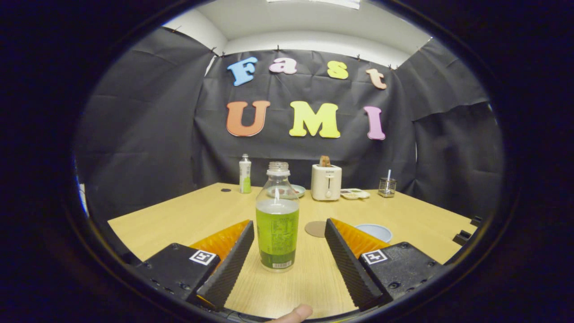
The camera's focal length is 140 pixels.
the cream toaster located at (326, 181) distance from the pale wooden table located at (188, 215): 541 mm.
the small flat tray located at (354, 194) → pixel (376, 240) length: 632 mm.
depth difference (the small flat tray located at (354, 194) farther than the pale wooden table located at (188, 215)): 324 mm.
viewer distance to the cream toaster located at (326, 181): 595 mm.
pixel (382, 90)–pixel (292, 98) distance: 795 mm.
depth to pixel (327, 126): 904 mm.
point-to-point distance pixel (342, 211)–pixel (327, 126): 654 mm.
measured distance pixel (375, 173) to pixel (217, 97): 1316 mm.
